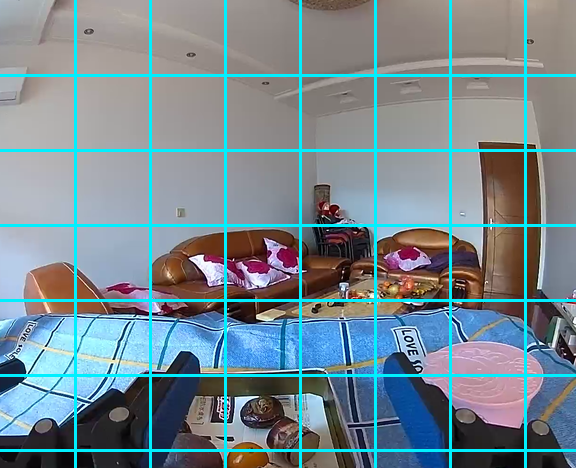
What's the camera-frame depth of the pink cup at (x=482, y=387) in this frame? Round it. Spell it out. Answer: Fourteen centimetres
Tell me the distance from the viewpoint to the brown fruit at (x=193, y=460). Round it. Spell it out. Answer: Fourteen centimetres
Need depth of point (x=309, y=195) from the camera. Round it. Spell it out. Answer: Four hundred forty-nine centimetres
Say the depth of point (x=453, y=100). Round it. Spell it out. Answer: Three hundred forty-six centimetres
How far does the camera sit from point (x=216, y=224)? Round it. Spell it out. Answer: Three hundred ten centimetres
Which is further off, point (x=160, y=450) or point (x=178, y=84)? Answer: Point (x=178, y=84)
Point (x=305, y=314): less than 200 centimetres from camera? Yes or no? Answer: Yes
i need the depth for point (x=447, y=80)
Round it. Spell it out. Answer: Two hundred ninety-seven centimetres
